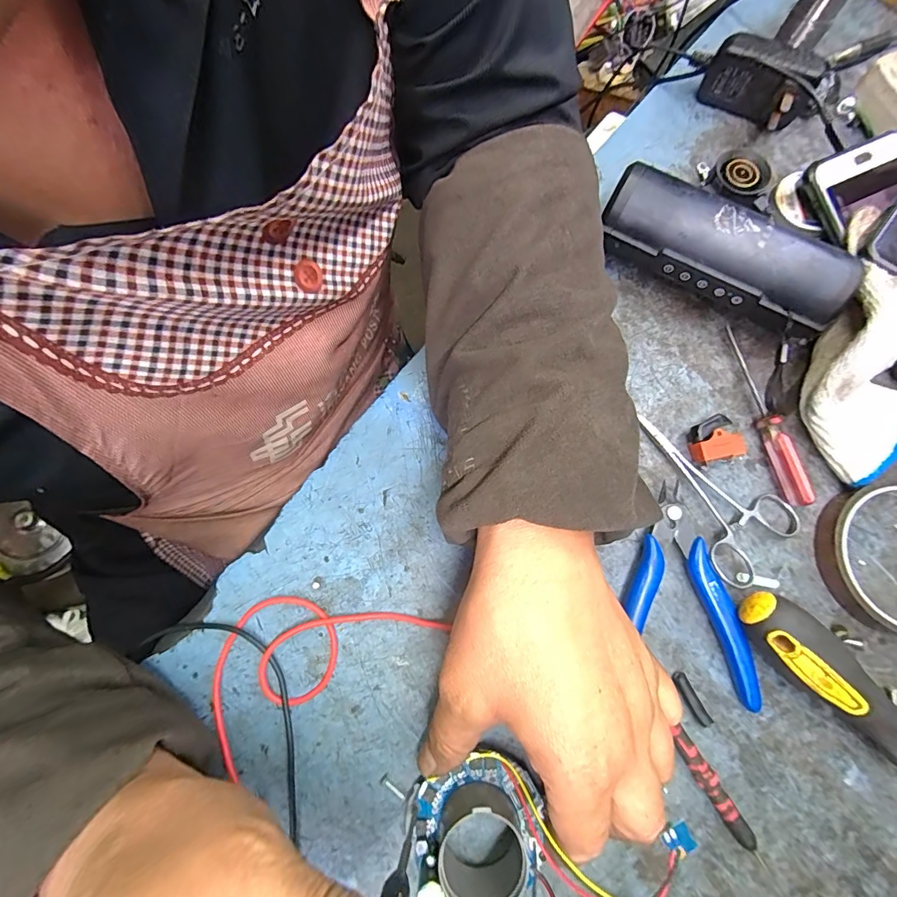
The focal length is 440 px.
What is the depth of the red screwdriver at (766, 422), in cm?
27.9
